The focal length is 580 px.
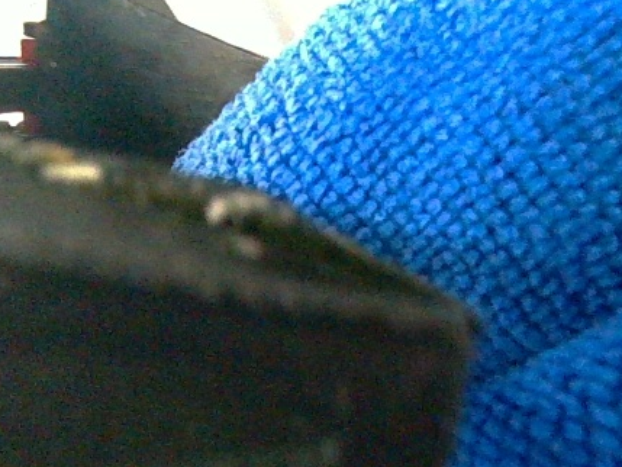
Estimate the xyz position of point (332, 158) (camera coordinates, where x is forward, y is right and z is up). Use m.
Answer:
(0.070, 0.003, 0.009)

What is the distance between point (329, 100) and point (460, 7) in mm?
19

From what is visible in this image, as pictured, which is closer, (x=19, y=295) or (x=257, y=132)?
(x=19, y=295)

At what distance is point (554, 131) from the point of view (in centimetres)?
6.3

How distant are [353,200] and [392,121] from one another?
0.011m

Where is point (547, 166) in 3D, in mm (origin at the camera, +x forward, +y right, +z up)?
(63, 27, 8)

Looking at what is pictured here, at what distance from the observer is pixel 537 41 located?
0.064 meters

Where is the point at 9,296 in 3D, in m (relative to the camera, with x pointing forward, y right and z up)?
(0.051, -0.025, -0.005)

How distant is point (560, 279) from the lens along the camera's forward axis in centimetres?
6.4

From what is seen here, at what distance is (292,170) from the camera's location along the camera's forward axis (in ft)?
0.234

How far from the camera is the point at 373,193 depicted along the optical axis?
69 millimetres

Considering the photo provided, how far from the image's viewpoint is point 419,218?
2.66 inches

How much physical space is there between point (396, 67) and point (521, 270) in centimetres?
2.8

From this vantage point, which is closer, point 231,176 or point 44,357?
point 44,357

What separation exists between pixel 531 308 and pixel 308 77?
0.039m

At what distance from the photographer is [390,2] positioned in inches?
2.77

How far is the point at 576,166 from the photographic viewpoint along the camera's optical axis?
62mm

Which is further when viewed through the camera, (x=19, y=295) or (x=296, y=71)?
(x=296, y=71)

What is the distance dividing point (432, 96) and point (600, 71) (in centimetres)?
1.9

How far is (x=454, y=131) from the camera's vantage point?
66 millimetres
